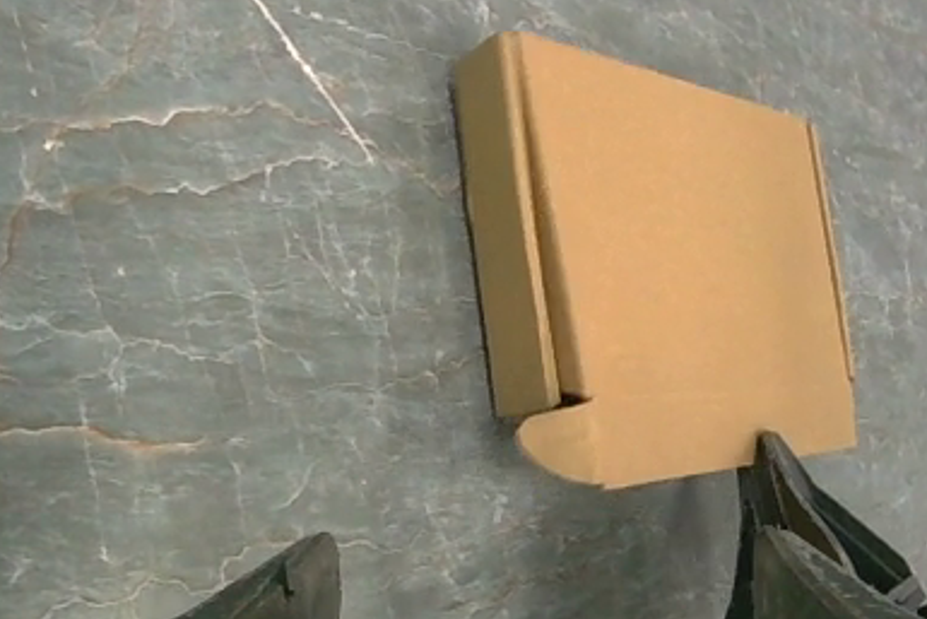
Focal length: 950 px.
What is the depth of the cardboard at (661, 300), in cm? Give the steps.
Physical span ≈ 15.9 cm
Edges: (629, 65), (685, 476)
Span in pixels = sqrt((685 - 629)^2 + (476 - 65)^2) = 415 px
Distance from the camera = focal length * physical span / span in pixels = 950 * 15.9 / 415 = 36.4 cm
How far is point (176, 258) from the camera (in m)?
0.272
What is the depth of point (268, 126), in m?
0.296
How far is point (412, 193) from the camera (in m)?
0.331
